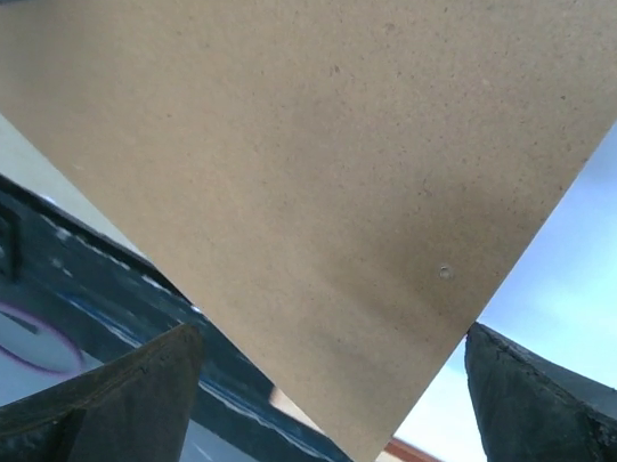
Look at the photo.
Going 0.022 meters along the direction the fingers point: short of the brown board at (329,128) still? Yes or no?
yes
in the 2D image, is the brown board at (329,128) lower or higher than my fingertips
higher
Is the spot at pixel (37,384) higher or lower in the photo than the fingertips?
lower
